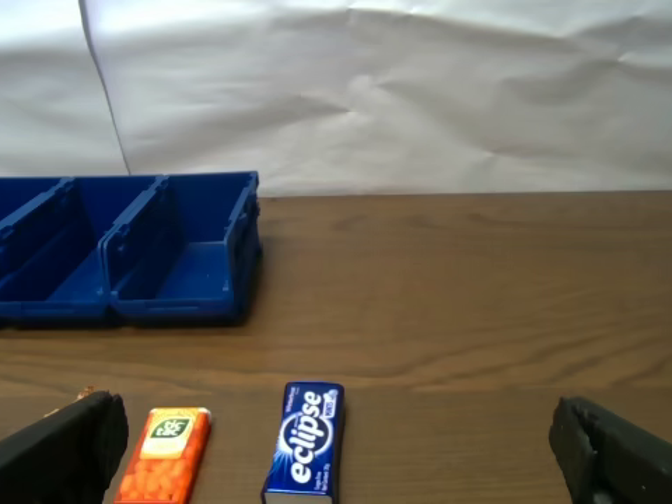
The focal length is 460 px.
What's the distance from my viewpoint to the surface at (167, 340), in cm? The camera is 37.5 centimetres from the surface at (167, 340).
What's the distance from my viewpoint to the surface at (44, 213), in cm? The camera is 42.5 centimetres from the surface at (44, 213).
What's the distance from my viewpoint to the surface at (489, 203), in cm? The camera is 58.1 centimetres from the surface at (489, 203).
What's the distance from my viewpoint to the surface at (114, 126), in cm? The camera is 56.9 centimetres from the surface at (114, 126).
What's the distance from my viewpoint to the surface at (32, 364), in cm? The camera is 35.6 centimetres from the surface at (32, 364).
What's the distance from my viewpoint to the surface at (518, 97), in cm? The camera is 53.9 centimetres from the surface at (518, 97).
